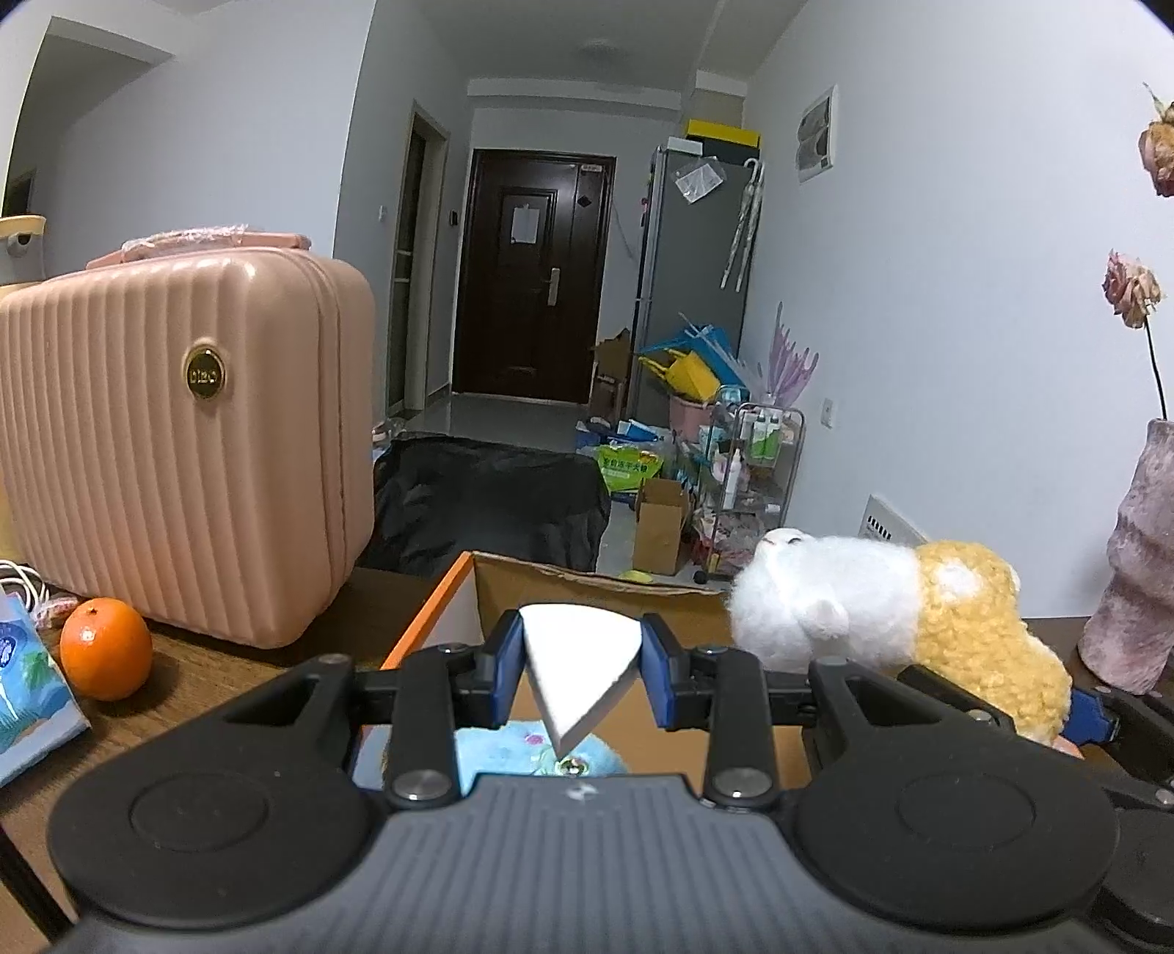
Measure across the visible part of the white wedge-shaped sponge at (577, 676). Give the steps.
True size ≈ 2.6 cm
Endpoints: (532, 683), (636, 668)
Size in the image = √((636 - 532)² + (683 - 668)²) = 105 px
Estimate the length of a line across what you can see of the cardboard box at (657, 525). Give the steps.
True size ≈ 16.7 cm
Endpoints: (637, 523), (682, 529)
Size in the image = √((682 - 637)² + (529 - 523)²) = 45 px
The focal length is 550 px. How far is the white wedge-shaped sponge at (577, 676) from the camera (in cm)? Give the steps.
Depth = focal length × true size / size in the image = 550 × 2.6 / 105 = 13.6 cm
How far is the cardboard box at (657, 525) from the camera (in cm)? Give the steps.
Depth = focal length × true size / size in the image = 550 × 16.7 / 45 = 204.1 cm
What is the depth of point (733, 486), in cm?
187.6
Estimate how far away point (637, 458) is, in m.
2.487
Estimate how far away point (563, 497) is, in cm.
107.6
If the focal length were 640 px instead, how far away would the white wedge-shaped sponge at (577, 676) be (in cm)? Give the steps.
Depth = focal length × true size / size in the image = 640 × 2.6 / 105 = 15.8 cm
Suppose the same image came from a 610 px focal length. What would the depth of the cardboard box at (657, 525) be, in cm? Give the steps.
Depth = focal length × true size / size in the image = 610 × 16.7 / 45 = 226.4 cm
